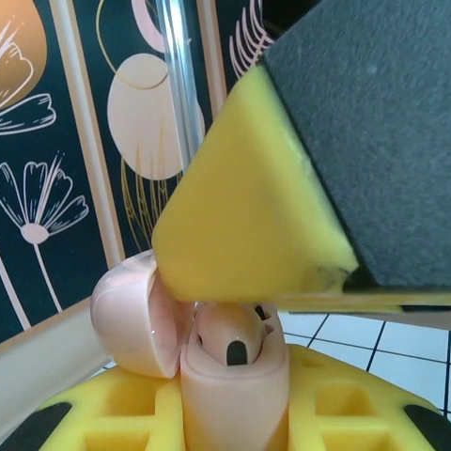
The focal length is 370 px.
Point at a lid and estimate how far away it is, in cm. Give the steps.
Location: (141, 323)
Edge pixels: (107, 350), (173, 297)
Size in pixels = √((173 − 107)² + (350 − 297)²) = 85 px
Actual size ≈ 1.6 cm
Depth = focal length × actual size ÷ size in pixels = 370 × 1.6 ÷ 85 = 7.0 cm
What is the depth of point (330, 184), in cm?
4.6
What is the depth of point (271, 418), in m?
0.062
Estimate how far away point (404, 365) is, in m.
0.534
